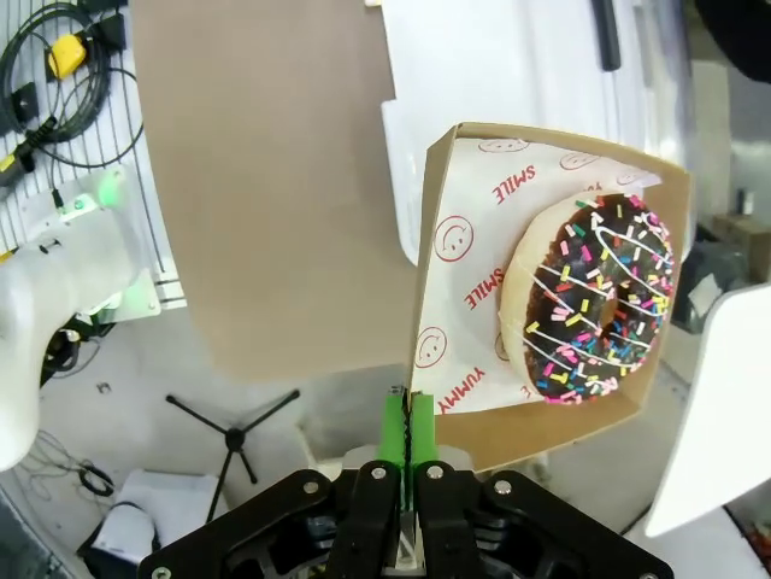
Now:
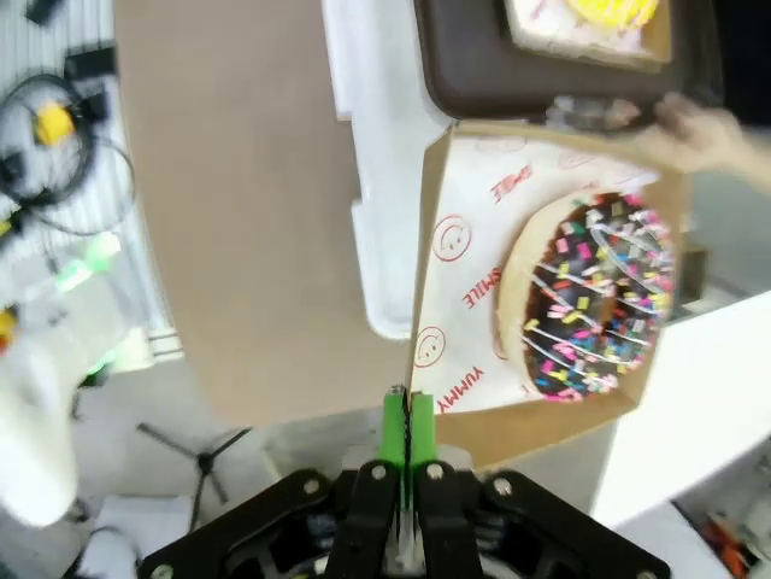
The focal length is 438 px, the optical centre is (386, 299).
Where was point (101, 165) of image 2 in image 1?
[115, 94]
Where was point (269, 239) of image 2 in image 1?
[284, 150]
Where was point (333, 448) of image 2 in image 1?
[366, 427]
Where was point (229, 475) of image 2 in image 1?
[261, 453]
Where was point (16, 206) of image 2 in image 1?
[21, 139]
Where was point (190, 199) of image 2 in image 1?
[196, 106]
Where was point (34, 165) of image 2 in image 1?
[45, 98]
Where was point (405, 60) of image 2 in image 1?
out of view
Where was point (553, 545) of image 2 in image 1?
on the gripper
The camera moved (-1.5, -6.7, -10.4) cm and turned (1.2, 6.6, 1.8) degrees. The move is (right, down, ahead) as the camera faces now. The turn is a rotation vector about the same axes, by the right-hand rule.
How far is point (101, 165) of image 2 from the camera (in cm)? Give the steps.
In image 1: (115, 94)
Lens distortion: too large to triangulate
Depth ≈ 55.9 cm
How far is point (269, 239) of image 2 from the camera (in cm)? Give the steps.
In image 1: (284, 150)
Lens distortion: too large to triangulate
Depth ≈ 51.1 cm
